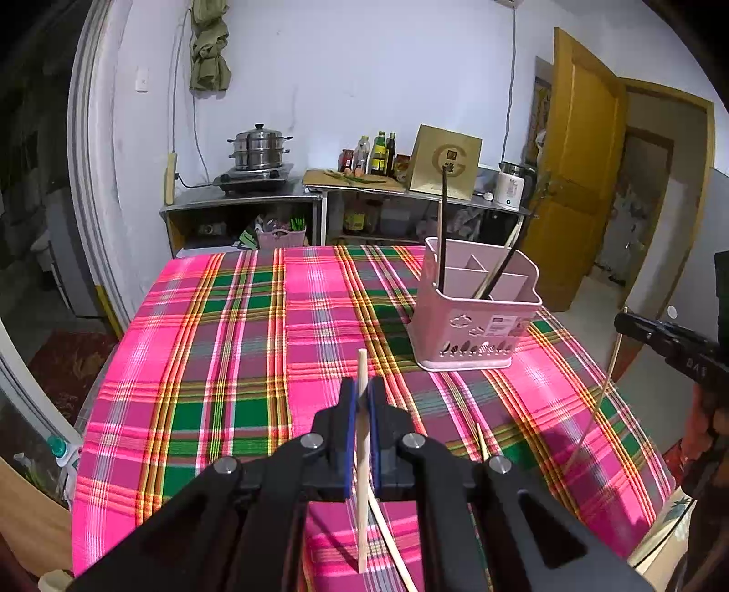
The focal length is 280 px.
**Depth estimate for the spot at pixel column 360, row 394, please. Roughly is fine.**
11 centimeters

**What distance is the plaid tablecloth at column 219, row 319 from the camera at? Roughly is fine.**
38 centimeters

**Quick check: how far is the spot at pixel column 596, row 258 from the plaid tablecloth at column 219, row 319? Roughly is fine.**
391 centimeters

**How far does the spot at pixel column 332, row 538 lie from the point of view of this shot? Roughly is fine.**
17 centimeters

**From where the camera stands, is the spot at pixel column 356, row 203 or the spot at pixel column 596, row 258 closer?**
the spot at pixel column 356, row 203

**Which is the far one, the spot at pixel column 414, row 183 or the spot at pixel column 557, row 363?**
the spot at pixel column 414, row 183

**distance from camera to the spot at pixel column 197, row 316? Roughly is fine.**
38 centimeters

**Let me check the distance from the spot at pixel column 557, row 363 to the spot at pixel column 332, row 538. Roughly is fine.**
40 centimeters

